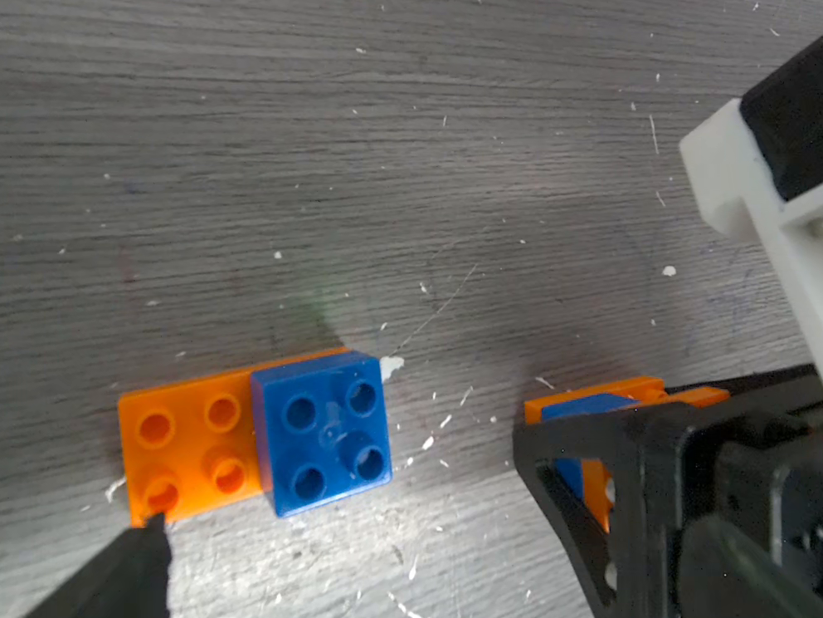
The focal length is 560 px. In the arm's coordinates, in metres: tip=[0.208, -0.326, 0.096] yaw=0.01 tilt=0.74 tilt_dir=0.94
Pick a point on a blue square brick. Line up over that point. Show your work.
Blue square brick: at (325, 434)
Going straight down, the gripper lands at: (321, 485)
Error right in the picture ≈ 0.002 m
Error up in the picture ≈ 0.011 m
Picture right, in the arm's axes = (cos(yaw), sin(yaw)) = (cos(0.01), sin(0.01)) = (1.000, 0.010)
Picture up, in the arm's axes = (-sin(yaw), cos(yaw)) = (-0.010, 1.000)
Move = error right · picture right + error up · picture up = 0.002 · (1.000, 0.010) + 0.011 · (-0.010, 1.000) = (0.002, 0.011) m
Target = tip + move = (0.208, -0.326) + (0.002, 0.011) = (0.210, -0.315) m
Length of the move = √(0.002² + 0.011²) = 0.011 m
Lined up before the move (within 0.02 m)? 0.011 < 0.02, so yes
